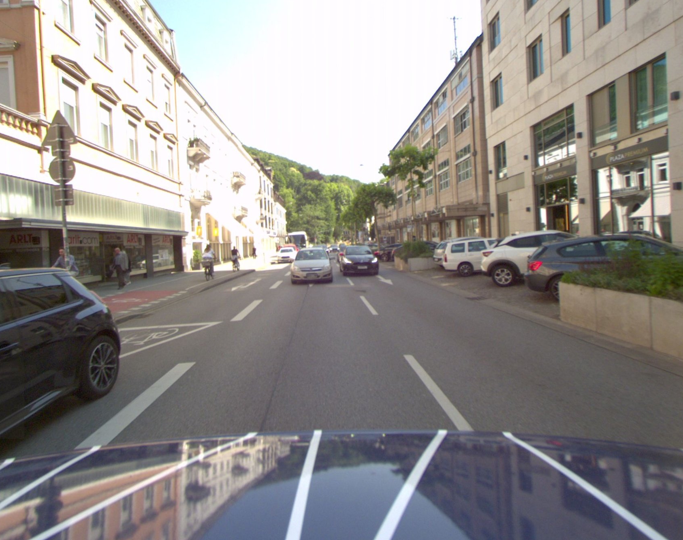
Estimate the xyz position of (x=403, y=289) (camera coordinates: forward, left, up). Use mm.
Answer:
(13419, -2172, -658)

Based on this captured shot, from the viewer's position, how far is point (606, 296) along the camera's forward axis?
609cm

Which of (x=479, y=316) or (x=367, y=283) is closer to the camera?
(x=479, y=316)

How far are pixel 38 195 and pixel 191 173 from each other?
55.9ft

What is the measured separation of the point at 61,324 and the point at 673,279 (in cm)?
736

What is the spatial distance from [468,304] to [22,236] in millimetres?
15148

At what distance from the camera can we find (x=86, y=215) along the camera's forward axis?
1485 centimetres

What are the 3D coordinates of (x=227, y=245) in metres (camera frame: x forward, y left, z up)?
(38.48, 12.27, 2.61)

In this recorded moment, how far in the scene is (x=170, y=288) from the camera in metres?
15.8

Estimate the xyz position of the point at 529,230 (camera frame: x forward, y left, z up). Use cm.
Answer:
(2434, -1194, 259)

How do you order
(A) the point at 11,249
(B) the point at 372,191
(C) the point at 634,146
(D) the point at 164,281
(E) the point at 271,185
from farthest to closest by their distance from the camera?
(E) the point at 271,185, (B) the point at 372,191, (D) the point at 164,281, (C) the point at 634,146, (A) the point at 11,249

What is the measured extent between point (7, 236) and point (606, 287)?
17422 millimetres

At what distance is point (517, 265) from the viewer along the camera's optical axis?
11.5 metres

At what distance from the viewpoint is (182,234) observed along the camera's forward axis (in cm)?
2309

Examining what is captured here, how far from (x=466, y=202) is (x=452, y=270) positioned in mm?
20592

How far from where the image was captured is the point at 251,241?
50.8m

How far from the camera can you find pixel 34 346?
3.18 m

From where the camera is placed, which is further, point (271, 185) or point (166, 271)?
point (271, 185)

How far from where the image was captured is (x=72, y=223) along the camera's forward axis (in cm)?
1396

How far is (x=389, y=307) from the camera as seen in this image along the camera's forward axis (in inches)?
390

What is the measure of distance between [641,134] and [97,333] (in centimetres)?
1993

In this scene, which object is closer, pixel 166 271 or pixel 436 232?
pixel 166 271

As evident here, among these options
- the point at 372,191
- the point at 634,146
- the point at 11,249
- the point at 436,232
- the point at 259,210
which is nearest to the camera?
the point at 11,249
